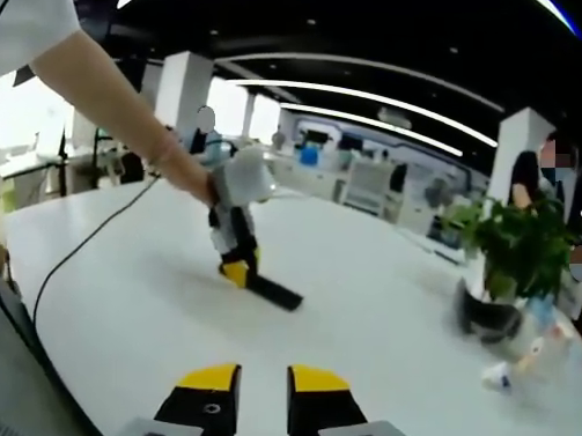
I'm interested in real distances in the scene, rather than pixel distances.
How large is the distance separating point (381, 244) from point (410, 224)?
200.5 centimetres

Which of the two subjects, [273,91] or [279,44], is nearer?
[279,44]

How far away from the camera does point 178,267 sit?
37.4 cm

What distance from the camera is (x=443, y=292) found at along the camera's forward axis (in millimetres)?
517

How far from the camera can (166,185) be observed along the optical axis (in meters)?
0.860

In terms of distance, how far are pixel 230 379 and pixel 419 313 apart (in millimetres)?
438

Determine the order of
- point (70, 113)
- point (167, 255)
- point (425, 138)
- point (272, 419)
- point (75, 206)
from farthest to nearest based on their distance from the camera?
point (425, 138), point (70, 113), point (75, 206), point (167, 255), point (272, 419)

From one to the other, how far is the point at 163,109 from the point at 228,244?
3894mm

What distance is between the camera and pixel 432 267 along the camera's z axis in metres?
0.661

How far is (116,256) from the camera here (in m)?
0.348

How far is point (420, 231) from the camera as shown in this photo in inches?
95.47

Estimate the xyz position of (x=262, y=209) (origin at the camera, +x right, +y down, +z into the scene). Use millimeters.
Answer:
(-93, -26, 790)

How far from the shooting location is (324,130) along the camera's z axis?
517.5cm

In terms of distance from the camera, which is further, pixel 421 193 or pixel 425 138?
pixel 425 138

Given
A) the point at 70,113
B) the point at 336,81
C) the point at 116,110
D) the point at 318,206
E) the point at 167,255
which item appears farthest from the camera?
the point at 336,81

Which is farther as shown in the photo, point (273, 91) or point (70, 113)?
point (273, 91)

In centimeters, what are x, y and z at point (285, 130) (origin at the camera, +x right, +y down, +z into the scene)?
(-9.0, -198.8, 529.4)

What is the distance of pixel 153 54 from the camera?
2.960 metres

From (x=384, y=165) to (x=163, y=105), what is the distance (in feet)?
10.811

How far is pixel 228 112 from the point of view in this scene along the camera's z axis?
4.661 meters

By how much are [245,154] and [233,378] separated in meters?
0.269

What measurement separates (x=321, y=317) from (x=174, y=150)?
31.3cm

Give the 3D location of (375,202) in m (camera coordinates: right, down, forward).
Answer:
(0.917, -0.177, 2.555)
